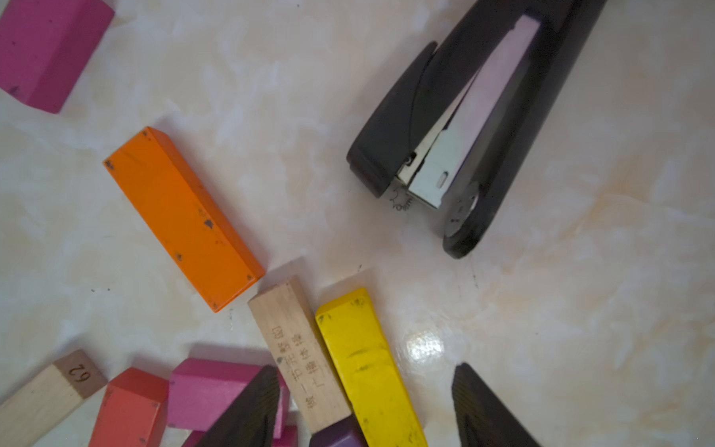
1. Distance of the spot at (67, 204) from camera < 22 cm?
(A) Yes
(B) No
A
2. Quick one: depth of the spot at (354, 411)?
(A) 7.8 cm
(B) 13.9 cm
B
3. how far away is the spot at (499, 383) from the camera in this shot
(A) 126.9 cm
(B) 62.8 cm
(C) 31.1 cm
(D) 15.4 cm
D
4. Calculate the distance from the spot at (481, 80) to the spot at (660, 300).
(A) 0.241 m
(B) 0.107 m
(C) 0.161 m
C
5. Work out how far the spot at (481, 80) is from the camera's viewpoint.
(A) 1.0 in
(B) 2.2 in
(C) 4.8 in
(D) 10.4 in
C
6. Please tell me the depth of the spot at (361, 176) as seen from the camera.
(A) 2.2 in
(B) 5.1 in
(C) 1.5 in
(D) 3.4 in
B
